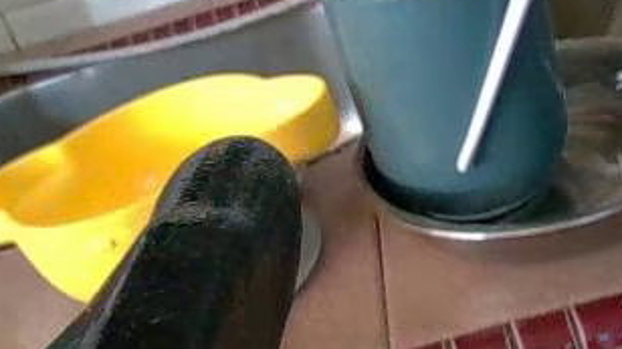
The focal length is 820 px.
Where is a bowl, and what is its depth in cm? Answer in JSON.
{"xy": [71, 200], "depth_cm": 33.5}
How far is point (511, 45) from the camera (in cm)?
26.4
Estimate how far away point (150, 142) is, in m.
0.352
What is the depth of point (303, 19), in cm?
68.2
